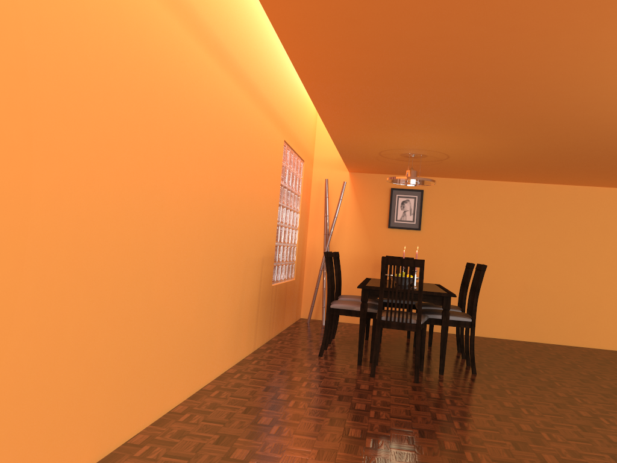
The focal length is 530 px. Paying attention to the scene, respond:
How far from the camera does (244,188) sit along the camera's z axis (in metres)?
3.48

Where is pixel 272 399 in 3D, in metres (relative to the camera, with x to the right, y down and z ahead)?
(-0.19, 0.89, 2.84)

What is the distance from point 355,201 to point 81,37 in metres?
4.66

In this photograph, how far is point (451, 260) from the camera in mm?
5916

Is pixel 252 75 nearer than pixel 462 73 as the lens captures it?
No

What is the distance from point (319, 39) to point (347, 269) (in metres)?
4.01

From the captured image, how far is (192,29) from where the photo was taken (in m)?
2.44

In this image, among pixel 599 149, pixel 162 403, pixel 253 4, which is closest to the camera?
pixel 162 403

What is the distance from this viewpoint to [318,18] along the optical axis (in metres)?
2.09

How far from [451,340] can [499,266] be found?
1.07 m

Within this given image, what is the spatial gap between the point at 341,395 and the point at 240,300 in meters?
0.97

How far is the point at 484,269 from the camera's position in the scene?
12.8ft

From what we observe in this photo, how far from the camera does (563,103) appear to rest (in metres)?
2.92

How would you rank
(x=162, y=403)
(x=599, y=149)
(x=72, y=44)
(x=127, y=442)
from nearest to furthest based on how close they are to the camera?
1. (x=72, y=44)
2. (x=127, y=442)
3. (x=162, y=403)
4. (x=599, y=149)

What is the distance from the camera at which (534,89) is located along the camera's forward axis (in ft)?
8.93

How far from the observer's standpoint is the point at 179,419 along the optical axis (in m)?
2.41

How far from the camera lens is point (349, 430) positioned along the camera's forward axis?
96.6 inches

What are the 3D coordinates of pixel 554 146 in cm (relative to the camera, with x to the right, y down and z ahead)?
(183, -63, 398)

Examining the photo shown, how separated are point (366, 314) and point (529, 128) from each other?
1.68 m

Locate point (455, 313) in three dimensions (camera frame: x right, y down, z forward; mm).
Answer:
(1091, 611, 3972)

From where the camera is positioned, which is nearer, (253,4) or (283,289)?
(253,4)

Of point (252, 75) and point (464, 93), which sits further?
point (252, 75)

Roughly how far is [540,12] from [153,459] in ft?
6.98
